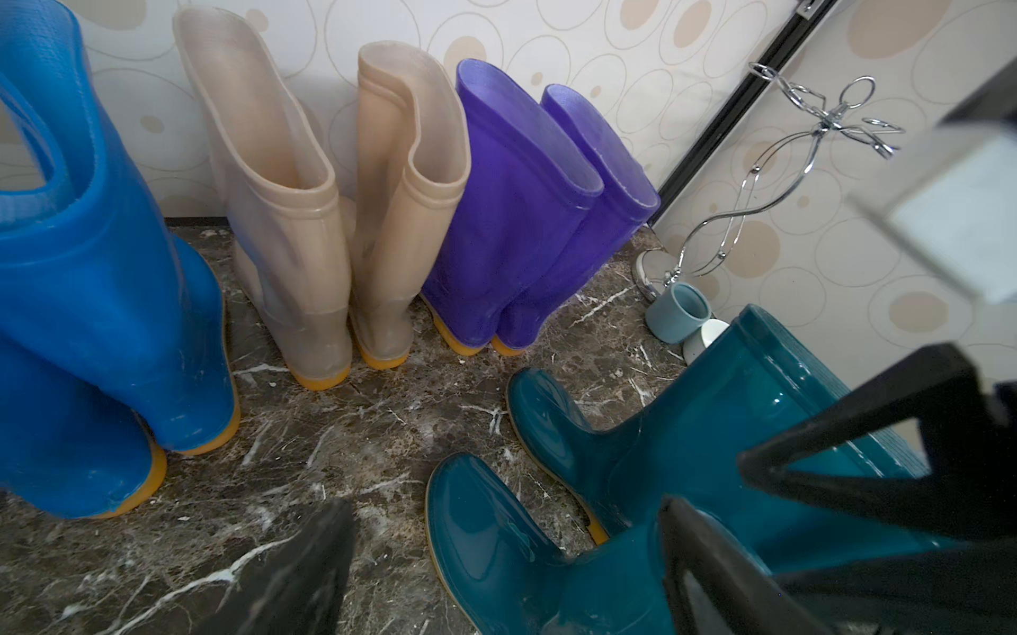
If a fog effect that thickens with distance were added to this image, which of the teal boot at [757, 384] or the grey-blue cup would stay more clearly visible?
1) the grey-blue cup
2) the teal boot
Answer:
2
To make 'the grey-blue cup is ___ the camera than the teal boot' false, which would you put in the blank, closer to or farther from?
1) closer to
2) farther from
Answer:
1
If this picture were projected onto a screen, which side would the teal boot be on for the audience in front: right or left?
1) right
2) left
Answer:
1
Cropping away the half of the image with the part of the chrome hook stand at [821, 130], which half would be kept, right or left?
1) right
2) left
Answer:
2
